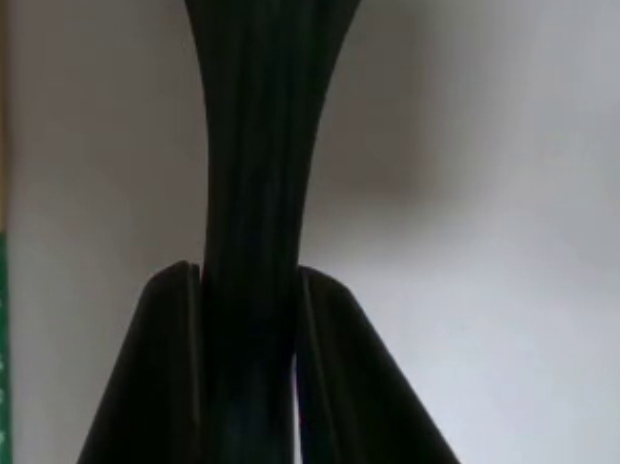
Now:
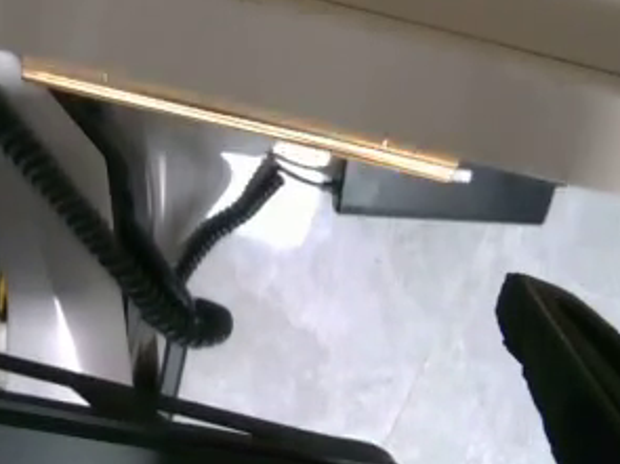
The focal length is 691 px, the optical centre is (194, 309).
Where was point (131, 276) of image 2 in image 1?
out of view
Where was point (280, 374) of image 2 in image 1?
out of view
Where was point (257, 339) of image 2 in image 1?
out of view
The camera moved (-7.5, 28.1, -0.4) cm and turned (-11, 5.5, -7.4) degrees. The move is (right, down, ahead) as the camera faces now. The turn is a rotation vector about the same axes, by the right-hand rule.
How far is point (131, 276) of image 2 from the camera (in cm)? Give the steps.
In image 1: out of view, so can't triangulate
Estimated depth ≈ 50.1 cm
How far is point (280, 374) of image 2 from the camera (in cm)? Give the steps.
In image 1: out of view, so can't triangulate
Estimated depth ≈ 84.7 cm
